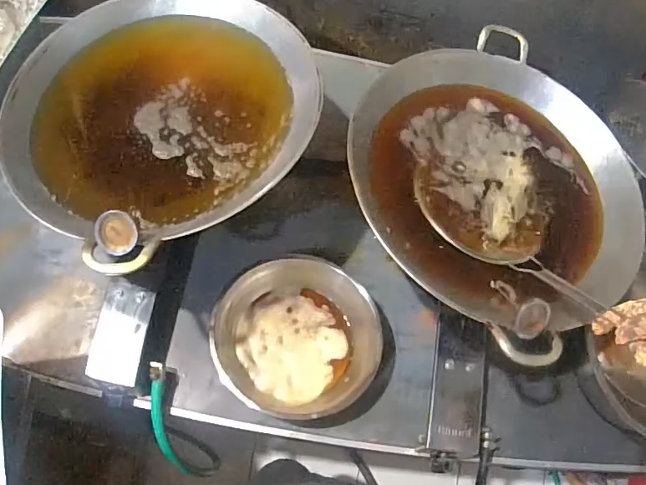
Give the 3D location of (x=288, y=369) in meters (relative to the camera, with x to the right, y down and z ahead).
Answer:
(-0.056, 0.197, 0.784)

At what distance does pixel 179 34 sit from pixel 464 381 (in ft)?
2.371

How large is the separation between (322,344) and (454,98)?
45.6 centimetres

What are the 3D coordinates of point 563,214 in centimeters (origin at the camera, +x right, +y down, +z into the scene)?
(37.3, -4.9, 73.8)

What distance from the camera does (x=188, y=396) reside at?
0.759m

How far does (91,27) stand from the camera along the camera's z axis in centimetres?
74.6

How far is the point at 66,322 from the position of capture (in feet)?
2.552

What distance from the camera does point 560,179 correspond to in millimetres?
769

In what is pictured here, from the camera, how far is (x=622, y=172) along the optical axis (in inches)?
28.64

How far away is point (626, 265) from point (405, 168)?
1.191 ft

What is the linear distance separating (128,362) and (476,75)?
0.722 meters

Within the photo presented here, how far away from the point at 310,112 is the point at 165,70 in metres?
0.246

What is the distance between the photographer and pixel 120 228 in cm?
56.6

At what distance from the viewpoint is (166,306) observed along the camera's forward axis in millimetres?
768

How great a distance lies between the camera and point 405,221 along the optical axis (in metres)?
0.686

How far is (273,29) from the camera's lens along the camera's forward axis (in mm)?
767

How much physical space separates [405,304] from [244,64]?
19.34 inches

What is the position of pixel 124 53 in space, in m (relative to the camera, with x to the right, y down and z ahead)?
(-0.322, -0.305, 0.740)
